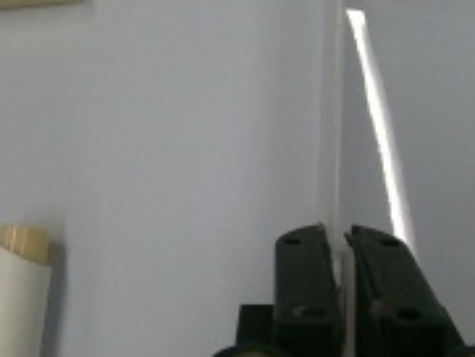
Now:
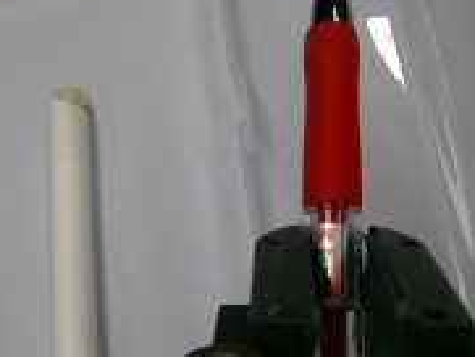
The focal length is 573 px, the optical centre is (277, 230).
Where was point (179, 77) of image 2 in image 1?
[217, 219]
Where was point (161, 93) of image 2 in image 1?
[182, 243]
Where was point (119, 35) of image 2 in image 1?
[131, 123]
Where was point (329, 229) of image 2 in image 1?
moved
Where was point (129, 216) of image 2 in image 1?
out of view
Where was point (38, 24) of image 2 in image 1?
[5, 80]
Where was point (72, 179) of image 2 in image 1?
out of view
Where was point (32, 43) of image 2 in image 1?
out of view
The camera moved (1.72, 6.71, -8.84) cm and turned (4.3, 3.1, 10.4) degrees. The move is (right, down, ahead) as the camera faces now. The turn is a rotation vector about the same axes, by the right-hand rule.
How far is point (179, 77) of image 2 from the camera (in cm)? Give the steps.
Same point in image 1: (217, 219)
Lens distortion: small
With the camera's turn undone = (217, 219) rotated by (-4.3, -3.1, -10.4) degrees = (188, 276)
Disparity in y = 276 - 77 = 199 px
Pixels from centre = 276 - 230 = 46 px
Depth = (focal length * move down - pixels from centre * move ahead) / disparity = (573 * 6.71 - 46 * (-8.84)) / 199 = (3844.83 - (-406.64)) / 199 = 4251.47 / 199 = 21.4 cm
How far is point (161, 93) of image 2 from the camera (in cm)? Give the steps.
Same point in image 1: (182, 243)
Lens distortion: small
With the camera's turn undone = (182, 243) rotated by (-4.3, -3.1, -10.4) degrees = (157, 306)
Disparity in y = 306 - 93 = 213 px
Pixels from centre = 306 - 230 = 76 px
Depth = (focal length * move down - pixels from centre * move ahead) / disparity = (573 * 6.71 - 76 * (-8.84)) / 213 = (3844.83 - (-671.84)) / 213 = 4516.67 / 213 = 21.2 cm
